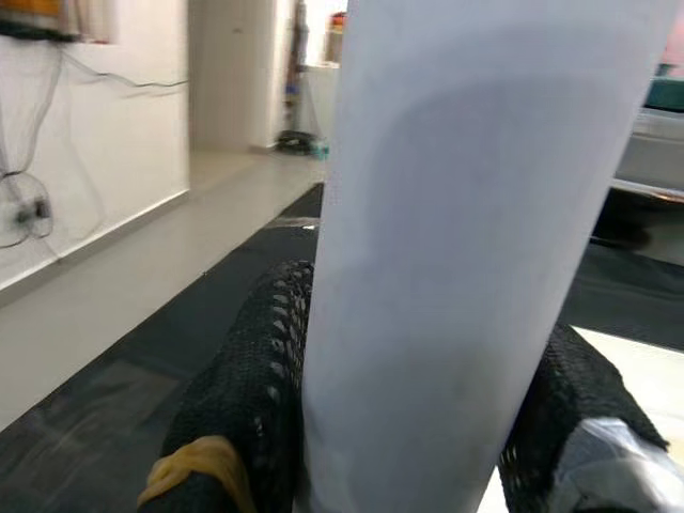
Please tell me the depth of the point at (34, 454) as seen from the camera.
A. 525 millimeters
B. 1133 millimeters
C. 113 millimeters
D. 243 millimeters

D. 243 millimeters

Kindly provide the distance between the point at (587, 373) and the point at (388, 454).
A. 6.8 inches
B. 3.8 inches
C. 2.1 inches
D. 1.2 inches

D. 1.2 inches

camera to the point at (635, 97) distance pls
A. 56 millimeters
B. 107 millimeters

A. 56 millimeters

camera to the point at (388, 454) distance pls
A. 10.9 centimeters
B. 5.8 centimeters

B. 5.8 centimeters

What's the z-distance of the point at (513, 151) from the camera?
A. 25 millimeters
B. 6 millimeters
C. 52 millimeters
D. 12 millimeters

C. 52 millimeters

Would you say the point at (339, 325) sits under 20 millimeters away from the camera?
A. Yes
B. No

B. No

